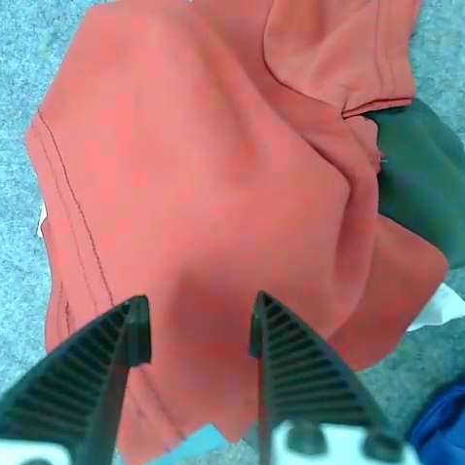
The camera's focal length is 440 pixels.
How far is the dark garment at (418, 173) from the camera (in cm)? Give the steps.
Physical size ≈ 7.9 cm
Edge pixels: (391, 109), (459, 267)
Size in pixels = √((459 − 391)² + (267 − 109)²) = 172 px
Distance = focal length × physical size / size in pixels = 440 × 7.9 / 172 = 20.2 cm
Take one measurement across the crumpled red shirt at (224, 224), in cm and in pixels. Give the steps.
Physical size ≈ 13.6 cm
Edge pixels: (45, 242), (377, 209)
Size in pixels = √((377 − 45)² + (242 − 209)²) = 334 px
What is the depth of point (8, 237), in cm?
27.0
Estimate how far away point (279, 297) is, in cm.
13.8
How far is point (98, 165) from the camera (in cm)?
17.5
